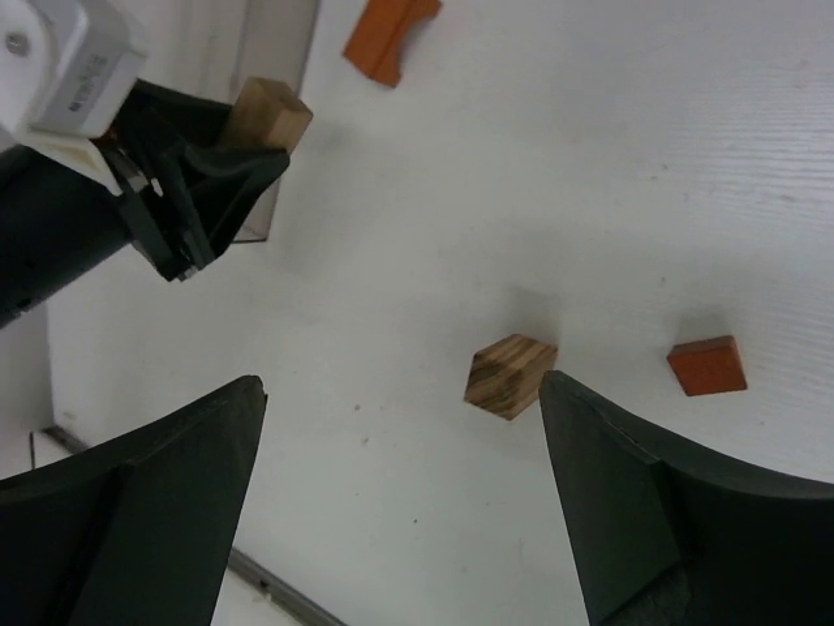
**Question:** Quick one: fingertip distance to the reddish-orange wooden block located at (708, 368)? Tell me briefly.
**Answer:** The reddish-orange wooden block located at (708, 368) sits 17.9 cm from the gripper's fingertips.

